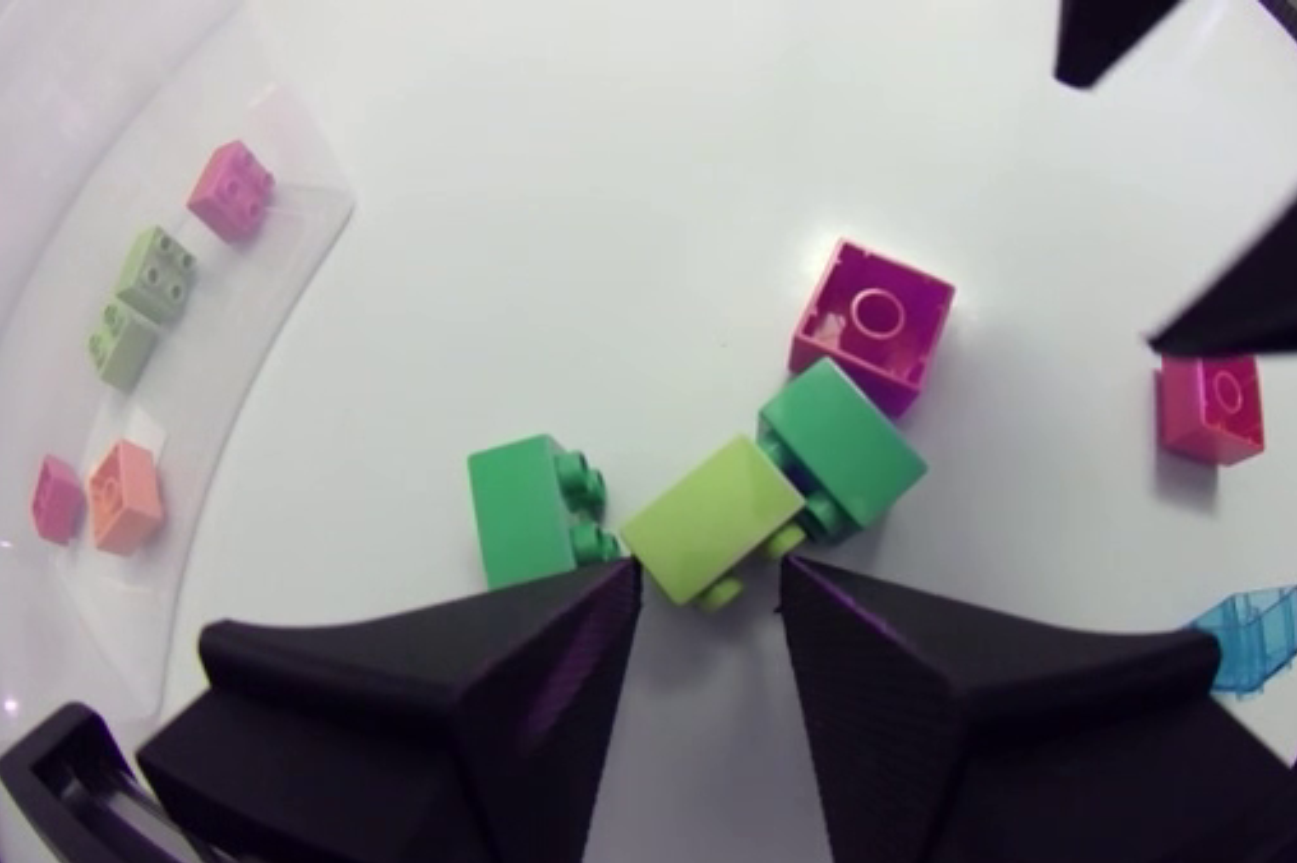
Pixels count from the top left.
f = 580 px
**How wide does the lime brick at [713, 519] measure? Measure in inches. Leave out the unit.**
0.7

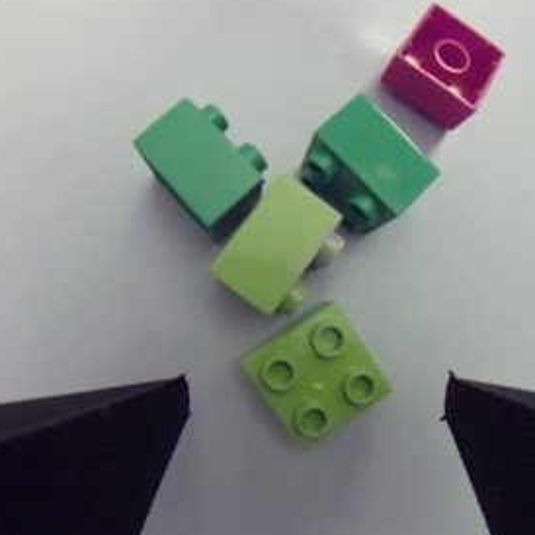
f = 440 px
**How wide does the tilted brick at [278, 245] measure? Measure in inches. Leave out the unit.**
0.8

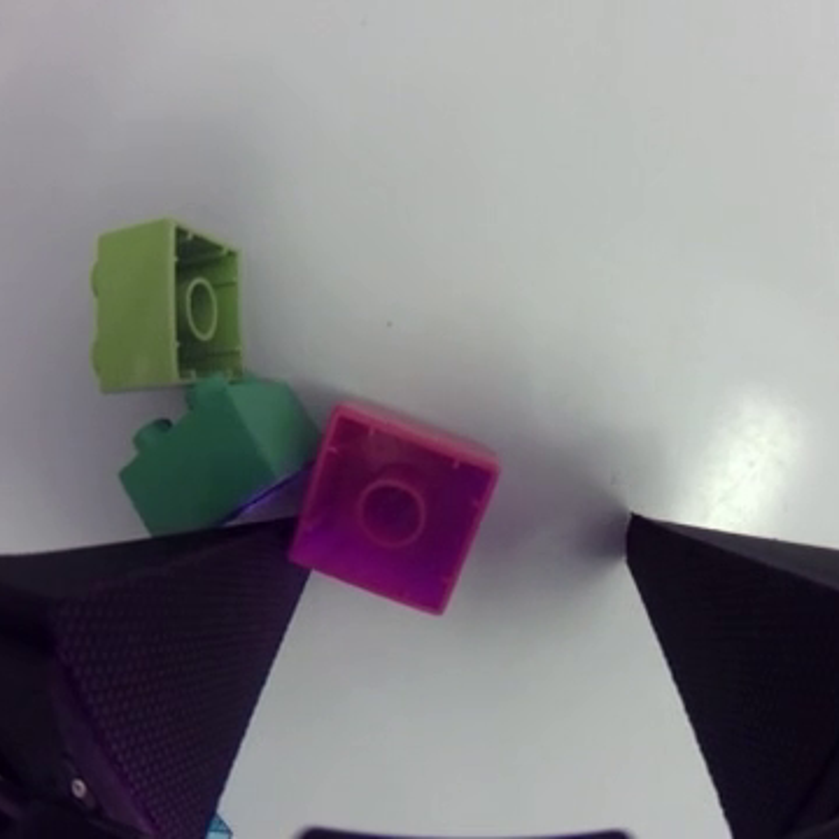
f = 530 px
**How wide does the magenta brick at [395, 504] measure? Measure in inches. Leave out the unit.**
1.3

